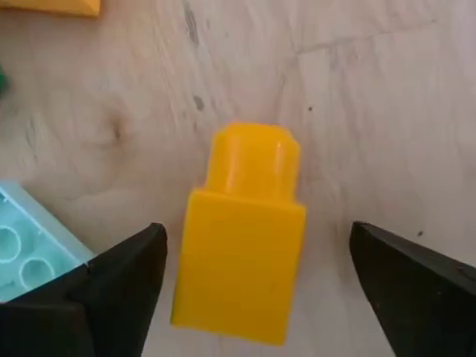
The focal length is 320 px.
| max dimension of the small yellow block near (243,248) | 5.6 centimetres |
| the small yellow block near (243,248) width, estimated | 3.1 centimetres |
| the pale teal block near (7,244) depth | 11.5 centimetres |
